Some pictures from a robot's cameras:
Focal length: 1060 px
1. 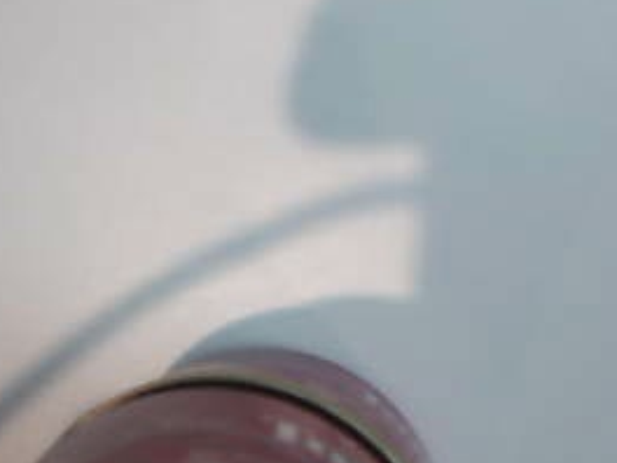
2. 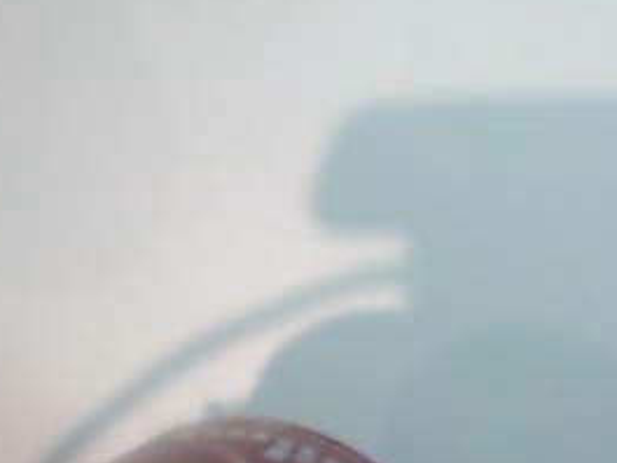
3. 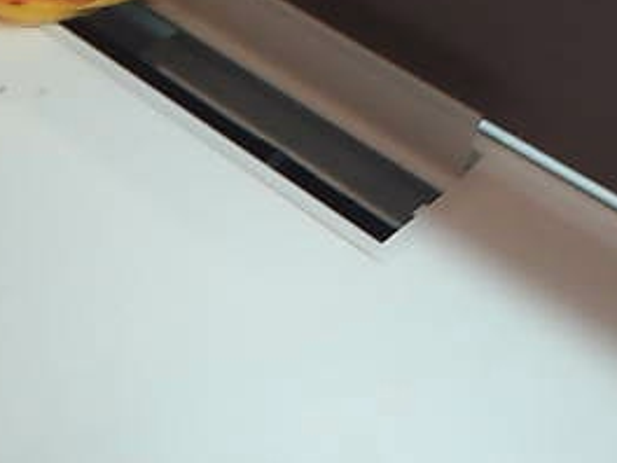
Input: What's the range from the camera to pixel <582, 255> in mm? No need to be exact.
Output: 726 millimeters
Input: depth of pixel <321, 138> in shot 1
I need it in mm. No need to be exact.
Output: 158 millimeters
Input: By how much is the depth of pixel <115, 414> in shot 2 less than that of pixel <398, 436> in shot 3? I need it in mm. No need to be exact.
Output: 407 millimeters
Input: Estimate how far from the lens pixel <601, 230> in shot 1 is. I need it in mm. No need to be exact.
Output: 154 millimeters
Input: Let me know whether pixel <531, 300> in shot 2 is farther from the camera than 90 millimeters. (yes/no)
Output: yes
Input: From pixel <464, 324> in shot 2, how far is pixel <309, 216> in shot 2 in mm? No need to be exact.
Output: 37 millimeters
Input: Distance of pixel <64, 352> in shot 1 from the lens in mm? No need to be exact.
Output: 162 millimeters
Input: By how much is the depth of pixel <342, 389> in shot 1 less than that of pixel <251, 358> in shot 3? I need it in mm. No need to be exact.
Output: 502 millimeters
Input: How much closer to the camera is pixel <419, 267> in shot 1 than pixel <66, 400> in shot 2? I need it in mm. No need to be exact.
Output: 59 millimeters
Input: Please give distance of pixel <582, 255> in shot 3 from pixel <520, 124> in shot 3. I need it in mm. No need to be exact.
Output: 103 millimeters
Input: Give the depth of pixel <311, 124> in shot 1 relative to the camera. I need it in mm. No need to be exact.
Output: 158 millimeters
